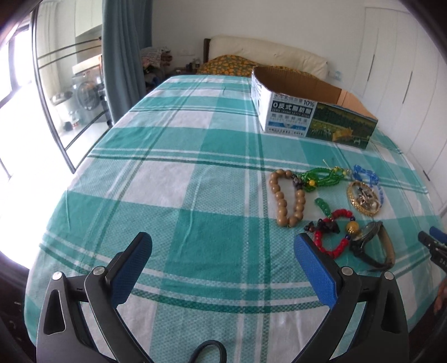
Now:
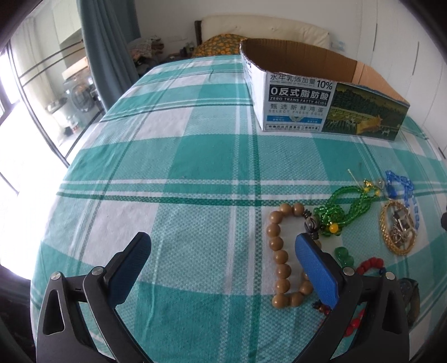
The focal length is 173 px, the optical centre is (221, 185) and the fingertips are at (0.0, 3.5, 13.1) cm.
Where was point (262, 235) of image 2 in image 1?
[266, 185]
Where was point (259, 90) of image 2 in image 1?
[266, 103]
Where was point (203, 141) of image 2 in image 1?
[223, 133]
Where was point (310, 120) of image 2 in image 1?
[297, 127]
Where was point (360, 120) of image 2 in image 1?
[334, 130]
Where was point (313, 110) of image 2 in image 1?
[300, 121]
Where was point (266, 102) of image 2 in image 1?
[269, 112]
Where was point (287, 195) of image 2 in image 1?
[281, 167]
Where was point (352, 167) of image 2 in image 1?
[326, 159]
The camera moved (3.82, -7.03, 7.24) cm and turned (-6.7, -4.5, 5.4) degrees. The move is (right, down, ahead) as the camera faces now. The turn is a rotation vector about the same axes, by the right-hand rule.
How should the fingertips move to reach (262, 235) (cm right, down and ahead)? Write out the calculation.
Match in image 1: (266, 185)
Lens distortion: small
Corrected for the turn = (266, 185) rotated by (6.7, 4.5, -5.4) degrees = (280, 159)
Parallax in y = 159 - 235 = -76 px
Pixels from centre = 159 - 185 = -26 px
Depth = (focal length * move down - pixels from centre * move ahead) / parallax = (173 * (-7.03) - (-26) * 7.24) / (-76) = (-1216.19 - (-188.24)) / (-76) = -1027.95 / (-76) = 13.5 cm
Right of the camera: about 3.4 cm
Down from the camera: about 4.1 cm
Offset = (right, down, depth) - fingertips = (3.4, 4.1, 13.5) - (0.0, 3.5, 13.1) = (3.4, 0.6, 0.4) cm
If I closed now, would that point be between the fingertips? maybe
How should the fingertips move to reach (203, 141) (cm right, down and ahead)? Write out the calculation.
Match in image 1: (223, 133)
Lens distortion: small
Corrected for the turn = (223, 133) rotated by (6.7, 4.5, -5.4) degrees = (231, 109)
Parallax in y = 109 - 141 = -32 px
Pixels from centre = 109 - 185 = -76 px
Depth = (focal length * move down - pixels from centre * move ahead) / parallax = (173 * (-7.03) - (-76) * 7.24) / (-32) = (-1216.19 - (-550.24)) / (-32) = -665.95 / (-32) = 20.8 cm
Right of the camera: about -2.3 cm
Down from the camera: about -5.4 cm
Offset = (right, down, depth) - fingertips = (-2.3, -5.4, 20.8) - (0.0, 3.5, 13.1) = (-2.3, -8.9, 7.7) cm
If I closed now, would that point be between the fingertips? no
